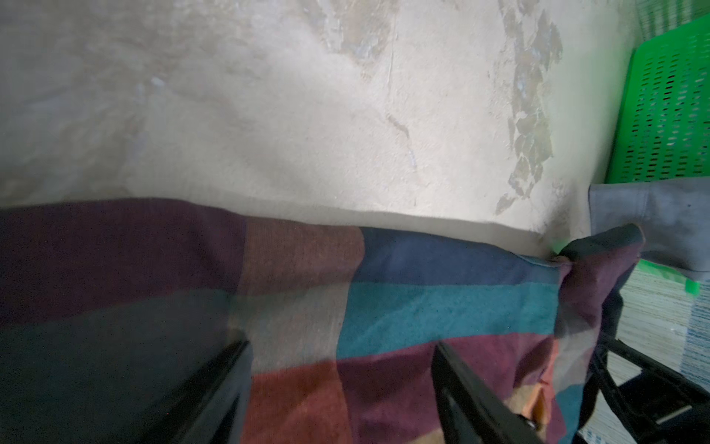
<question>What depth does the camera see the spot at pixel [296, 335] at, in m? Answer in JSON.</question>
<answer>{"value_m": 0.10}</answer>
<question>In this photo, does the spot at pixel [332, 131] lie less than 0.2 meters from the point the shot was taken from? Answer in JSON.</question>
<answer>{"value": true}</answer>
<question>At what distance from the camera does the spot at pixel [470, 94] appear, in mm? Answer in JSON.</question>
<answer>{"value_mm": 162}</answer>
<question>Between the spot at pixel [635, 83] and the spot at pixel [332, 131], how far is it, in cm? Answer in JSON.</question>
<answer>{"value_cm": 54}</answer>
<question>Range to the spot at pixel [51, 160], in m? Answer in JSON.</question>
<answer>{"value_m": 0.06}</answer>
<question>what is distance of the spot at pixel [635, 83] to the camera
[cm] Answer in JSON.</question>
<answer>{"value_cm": 37}</answer>
